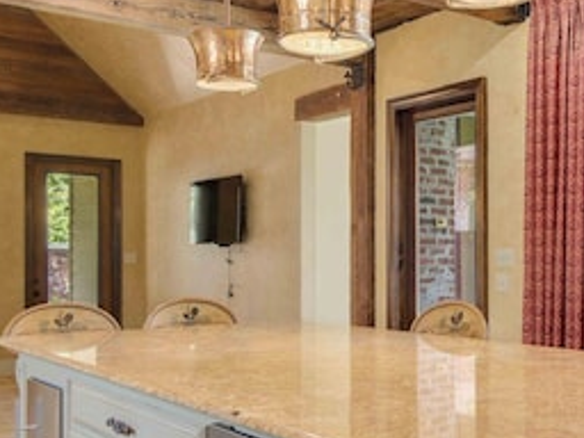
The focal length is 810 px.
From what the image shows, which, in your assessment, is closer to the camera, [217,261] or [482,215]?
[482,215]

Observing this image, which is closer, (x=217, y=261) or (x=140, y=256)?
(x=217, y=261)

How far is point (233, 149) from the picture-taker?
730 centimetres

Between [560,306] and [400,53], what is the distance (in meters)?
2.16

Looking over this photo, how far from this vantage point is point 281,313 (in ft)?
21.8

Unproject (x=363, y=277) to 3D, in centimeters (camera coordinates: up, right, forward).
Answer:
(-39, 50, 545)

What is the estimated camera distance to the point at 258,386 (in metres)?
1.75

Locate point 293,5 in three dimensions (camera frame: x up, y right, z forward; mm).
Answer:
(578, 15, 2263)

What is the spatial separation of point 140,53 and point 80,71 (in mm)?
1104

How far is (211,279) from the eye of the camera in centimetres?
769

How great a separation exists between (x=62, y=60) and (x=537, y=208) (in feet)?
19.6

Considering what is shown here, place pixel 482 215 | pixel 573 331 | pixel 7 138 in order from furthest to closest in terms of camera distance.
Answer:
pixel 7 138 > pixel 482 215 > pixel 573 331

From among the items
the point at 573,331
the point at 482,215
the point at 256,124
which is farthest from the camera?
the point at 256,124

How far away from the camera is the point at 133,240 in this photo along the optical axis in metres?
8.98

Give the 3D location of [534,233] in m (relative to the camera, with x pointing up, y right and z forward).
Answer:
(-0.07, 1.23, 3.96)

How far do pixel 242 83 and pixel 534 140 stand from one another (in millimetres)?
1728

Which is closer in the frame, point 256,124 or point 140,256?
point 256,124

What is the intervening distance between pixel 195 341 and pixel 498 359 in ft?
3.58

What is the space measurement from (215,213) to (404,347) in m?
4.87

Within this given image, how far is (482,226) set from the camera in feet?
14.7

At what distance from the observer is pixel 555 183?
3850mm

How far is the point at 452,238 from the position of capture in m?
5.05

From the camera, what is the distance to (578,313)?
3673 mm
